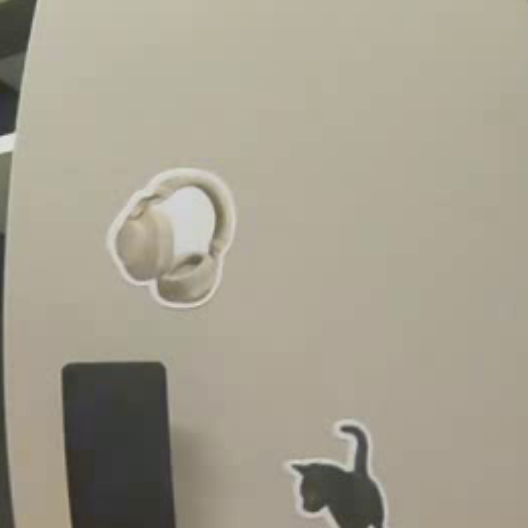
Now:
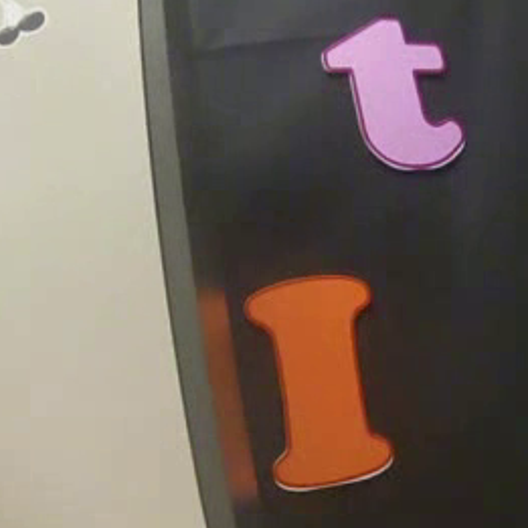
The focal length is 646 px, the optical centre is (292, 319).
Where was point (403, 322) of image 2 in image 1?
out of view
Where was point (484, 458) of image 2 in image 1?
out of view
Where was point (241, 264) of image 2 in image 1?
out of view
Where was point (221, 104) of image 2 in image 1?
hidden
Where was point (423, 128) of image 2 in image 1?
out of view
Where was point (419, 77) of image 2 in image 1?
out of view
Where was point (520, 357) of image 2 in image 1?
out of view
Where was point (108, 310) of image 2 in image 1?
out of view
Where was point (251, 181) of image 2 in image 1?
out of view
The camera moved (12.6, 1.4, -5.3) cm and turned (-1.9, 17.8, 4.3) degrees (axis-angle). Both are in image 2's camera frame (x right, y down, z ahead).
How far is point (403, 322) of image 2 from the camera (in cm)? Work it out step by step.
Match in image 1: out of view, so can't triangulate
Estimated depth ≈ 89.1 cm
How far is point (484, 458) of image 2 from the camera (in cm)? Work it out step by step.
Match in image 1: out of view, so can't triangulate
Estimated depth ≈ 87.9 cm
